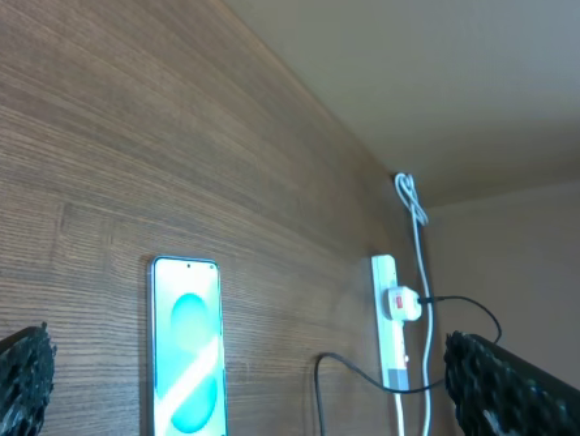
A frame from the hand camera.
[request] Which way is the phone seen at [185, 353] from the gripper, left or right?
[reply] left
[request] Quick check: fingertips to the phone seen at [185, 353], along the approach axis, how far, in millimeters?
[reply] 150 mm
